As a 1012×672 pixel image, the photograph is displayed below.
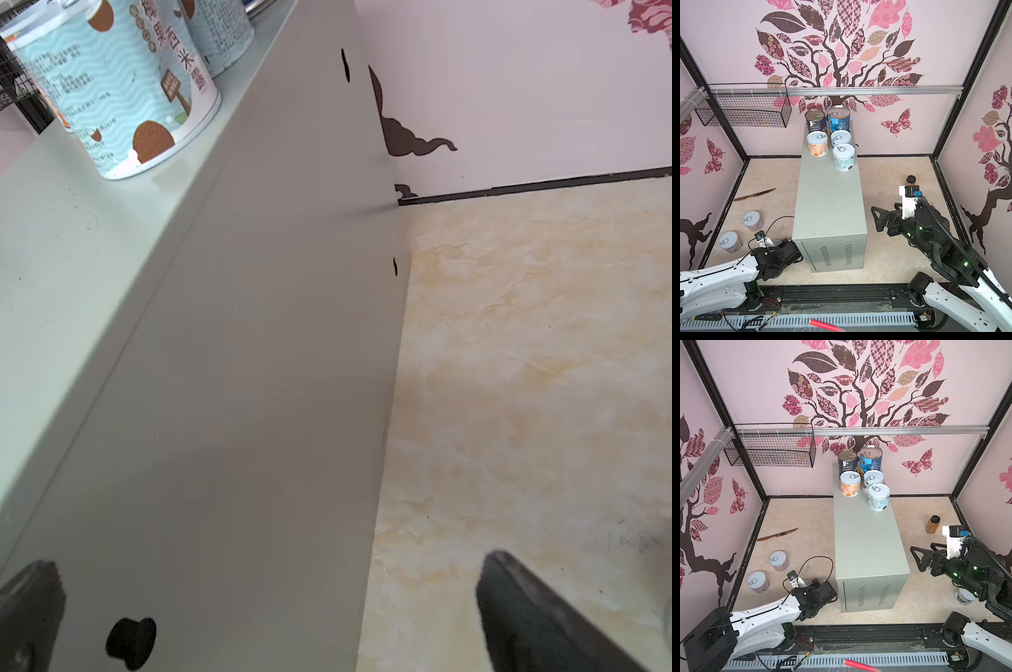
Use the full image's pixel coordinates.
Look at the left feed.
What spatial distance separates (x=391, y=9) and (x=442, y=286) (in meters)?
0.328

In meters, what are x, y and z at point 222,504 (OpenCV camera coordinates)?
(-0.051, 0.068, 0.183)

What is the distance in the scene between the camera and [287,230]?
0.252m

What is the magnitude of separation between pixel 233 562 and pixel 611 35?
63.7cm

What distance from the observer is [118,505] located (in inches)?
5.14

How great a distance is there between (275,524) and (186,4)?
0.264 m

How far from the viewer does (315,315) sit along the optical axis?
0.947ft

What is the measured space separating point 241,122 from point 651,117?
0.577 meters

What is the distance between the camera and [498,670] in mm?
97

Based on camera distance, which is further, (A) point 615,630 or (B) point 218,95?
(A) point 615,630

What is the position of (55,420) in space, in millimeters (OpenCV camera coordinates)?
(-80, 22, 111)

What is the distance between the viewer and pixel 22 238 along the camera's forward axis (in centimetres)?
19.5

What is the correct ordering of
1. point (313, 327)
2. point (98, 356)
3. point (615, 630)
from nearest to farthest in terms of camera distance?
point (98, 356), point (313, 327), point (615, 630)

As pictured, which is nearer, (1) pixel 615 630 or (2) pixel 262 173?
(2) pixel 262 173

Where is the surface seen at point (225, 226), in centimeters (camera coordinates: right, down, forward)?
(-5.1, -4.7, 19.1)

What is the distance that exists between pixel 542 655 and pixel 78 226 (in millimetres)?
207

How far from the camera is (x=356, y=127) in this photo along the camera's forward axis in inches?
15.48

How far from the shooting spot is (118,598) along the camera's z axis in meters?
0.130

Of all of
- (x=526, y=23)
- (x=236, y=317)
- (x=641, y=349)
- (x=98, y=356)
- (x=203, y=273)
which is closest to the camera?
(x=98, y=356)

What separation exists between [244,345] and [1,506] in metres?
0.120

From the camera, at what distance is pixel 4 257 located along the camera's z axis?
18.9 centimetres

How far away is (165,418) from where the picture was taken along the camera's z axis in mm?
152

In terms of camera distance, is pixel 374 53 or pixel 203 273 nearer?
pixel 203 273
